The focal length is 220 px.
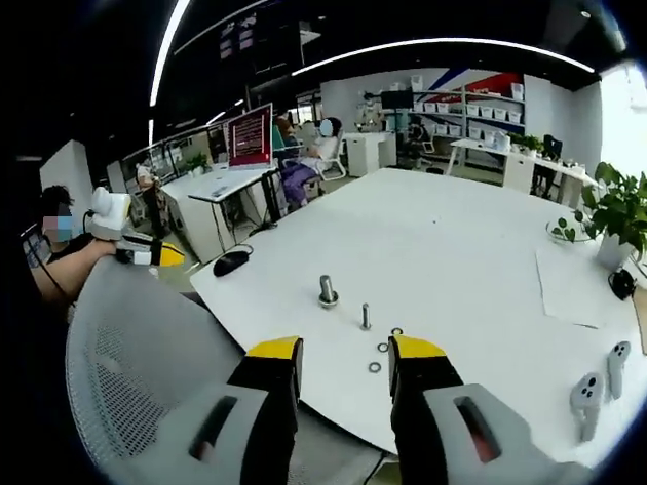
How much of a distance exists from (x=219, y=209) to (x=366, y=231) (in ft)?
6.598

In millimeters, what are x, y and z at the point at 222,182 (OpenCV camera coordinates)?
(-411, -243, 785)

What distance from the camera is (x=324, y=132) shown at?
251.7 centimetres

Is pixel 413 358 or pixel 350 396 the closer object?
pixel 413 358

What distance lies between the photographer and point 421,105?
4.589 metres

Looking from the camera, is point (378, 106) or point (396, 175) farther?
point (378, 106)

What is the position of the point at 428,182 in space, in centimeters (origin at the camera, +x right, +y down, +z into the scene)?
(51.5, -30.1, 94.8)

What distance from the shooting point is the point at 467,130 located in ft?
13.110

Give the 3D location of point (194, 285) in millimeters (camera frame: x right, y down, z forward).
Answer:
(-360, 119, 518)

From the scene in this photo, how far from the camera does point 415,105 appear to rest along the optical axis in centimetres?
469.6

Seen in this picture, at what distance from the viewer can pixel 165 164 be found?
3.855 m

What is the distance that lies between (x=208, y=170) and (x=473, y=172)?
5019 mm

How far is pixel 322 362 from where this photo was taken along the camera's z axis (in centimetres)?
30.1

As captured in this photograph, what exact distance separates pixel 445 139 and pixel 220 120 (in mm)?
6122

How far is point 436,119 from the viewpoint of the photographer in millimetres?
4477

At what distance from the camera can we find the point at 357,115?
5353 millimetres

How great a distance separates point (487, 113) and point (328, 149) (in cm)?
441.8

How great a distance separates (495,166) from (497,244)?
5.016 meters

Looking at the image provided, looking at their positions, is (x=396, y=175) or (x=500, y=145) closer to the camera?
(x=396, y=175)

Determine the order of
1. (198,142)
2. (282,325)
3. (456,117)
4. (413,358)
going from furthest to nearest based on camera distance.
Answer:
1. (198,142)
2. (456,117)
3. (282,325)
4. (413,358)

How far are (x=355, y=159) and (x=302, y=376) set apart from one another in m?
3.962

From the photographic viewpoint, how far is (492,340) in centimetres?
25.3

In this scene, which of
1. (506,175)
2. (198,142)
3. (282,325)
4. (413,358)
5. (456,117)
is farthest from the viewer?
(198,142)
